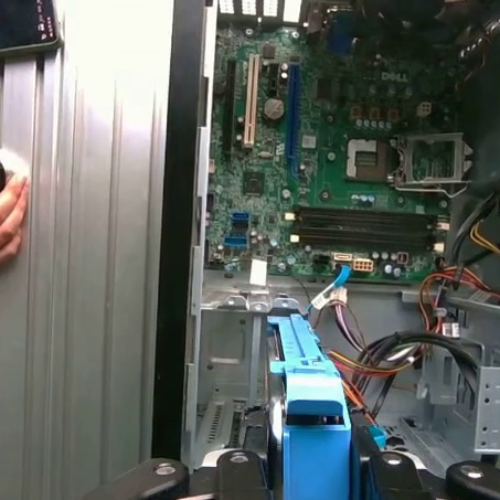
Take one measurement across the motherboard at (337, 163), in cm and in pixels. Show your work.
Real span ≈ 23.3 cm
Edges: (331, 275), (345, 37)
Span in pixels = √((345 - 331)² + (275 - 37)²) = 238 px
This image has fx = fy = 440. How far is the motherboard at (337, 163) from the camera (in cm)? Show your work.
Distance from the camera = focal length · real span / span in pixels = 440 · 23.3 / 238 = 43.1 cm
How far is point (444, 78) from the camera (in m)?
0.427
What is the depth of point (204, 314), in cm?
44.7
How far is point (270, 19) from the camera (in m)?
0.417
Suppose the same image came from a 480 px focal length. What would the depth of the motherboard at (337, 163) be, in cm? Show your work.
Distance from the camera = focal length · real span / span in pixels = 480 · 23.3 / 238 = 47.0 cm
